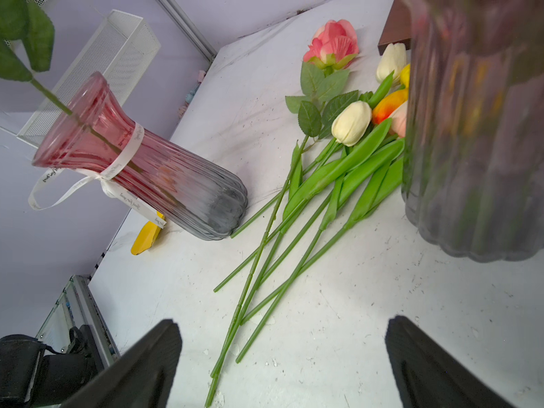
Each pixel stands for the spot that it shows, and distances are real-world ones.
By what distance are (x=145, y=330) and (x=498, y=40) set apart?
1.554 ft

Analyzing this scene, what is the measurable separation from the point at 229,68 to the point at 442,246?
0.616m

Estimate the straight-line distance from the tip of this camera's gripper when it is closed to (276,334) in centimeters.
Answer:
17.1

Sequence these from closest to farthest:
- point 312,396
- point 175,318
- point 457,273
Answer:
point 457,273
point 312,396
point 175,318

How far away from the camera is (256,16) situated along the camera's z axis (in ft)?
1.861

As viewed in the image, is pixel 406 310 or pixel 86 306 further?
pixel 86 306

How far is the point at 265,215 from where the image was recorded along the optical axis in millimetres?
323

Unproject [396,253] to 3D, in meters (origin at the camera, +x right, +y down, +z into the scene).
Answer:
(0.117, 0.042, 0.210)

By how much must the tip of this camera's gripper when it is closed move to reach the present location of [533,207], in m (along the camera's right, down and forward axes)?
(0.125, -0.047, 0.012)

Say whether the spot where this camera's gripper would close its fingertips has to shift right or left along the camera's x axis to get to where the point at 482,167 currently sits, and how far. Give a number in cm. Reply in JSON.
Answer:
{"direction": "right", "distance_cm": 8.9}

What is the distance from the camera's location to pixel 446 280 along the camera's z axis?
181mm

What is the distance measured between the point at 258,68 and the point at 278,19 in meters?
0.146

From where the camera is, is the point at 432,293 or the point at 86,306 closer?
the point at 432,293

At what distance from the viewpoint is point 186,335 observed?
1.053ft

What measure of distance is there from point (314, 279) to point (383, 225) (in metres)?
0.088

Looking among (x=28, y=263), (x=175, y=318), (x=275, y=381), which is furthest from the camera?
(x=28, y=263)

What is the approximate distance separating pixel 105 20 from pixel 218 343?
2.313ft

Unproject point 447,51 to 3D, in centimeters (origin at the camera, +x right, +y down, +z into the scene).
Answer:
(5.9, -4.8, 7.3)

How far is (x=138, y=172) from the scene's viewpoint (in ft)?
0.805

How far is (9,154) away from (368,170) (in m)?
0.717

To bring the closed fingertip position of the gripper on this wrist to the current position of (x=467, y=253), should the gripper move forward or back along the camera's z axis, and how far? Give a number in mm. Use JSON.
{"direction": "forward", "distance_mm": 61}

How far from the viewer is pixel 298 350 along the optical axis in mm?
228

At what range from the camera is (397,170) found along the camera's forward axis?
224 millimetres

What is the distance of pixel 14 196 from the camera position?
52.3cm

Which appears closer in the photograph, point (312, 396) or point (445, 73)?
point (445, 73)

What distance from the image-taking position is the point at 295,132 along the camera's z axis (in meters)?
0.357

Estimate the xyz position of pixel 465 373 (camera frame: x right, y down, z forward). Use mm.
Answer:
(54, 44, 62)
